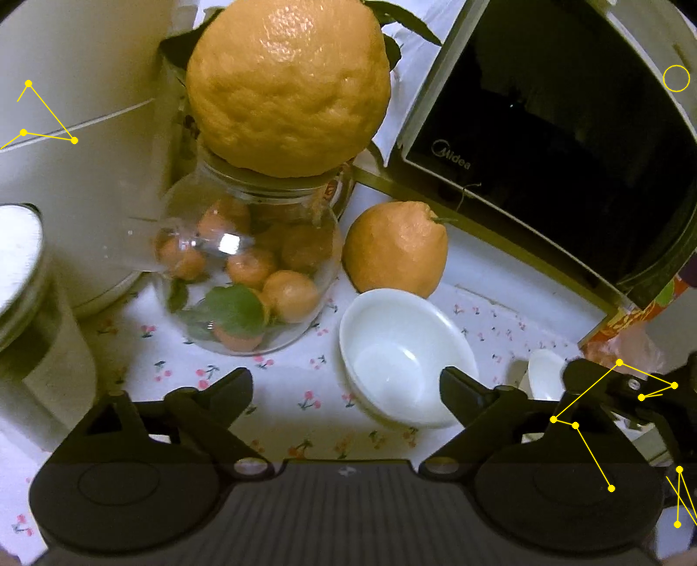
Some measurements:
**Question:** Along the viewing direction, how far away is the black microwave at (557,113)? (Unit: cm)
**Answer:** Around 20.3 cm.

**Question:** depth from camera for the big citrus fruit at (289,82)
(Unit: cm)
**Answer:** The big citrus fruit at (289,82) sits about 9.2 cm away.

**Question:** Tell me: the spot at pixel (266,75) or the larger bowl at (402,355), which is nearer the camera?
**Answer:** The spot at pixel (266,75), I think.

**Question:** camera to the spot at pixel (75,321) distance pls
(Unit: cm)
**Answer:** Approximately 11.3 cm.

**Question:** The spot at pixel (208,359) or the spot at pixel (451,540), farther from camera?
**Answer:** The spot at pixel (208,359) sits farther back.

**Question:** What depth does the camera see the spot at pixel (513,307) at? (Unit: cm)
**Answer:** 41.7 cm, roughly.

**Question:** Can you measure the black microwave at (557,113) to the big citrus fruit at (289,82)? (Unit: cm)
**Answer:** I'd say 24.8 cm.

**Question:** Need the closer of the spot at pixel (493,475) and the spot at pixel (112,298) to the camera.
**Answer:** The closer one is the spot at pixel (493,475).

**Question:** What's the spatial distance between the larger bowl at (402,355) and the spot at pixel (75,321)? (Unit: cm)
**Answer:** approx 23.7 cm

